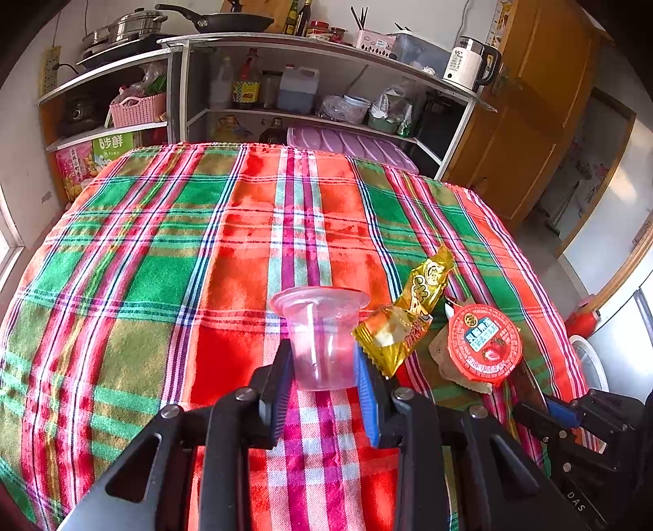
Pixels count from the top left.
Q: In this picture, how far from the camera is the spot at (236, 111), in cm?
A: Close to 83.8 cm.
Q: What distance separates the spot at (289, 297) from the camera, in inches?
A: Around 4.2 in.
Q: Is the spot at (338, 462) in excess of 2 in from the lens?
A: yes
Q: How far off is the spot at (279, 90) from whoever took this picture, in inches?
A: The spot at (279, 90) sits about 32.0 in away.
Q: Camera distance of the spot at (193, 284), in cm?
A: Looks like 14.3 cm.
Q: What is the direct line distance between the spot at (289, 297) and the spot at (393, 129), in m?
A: ~1.179 m
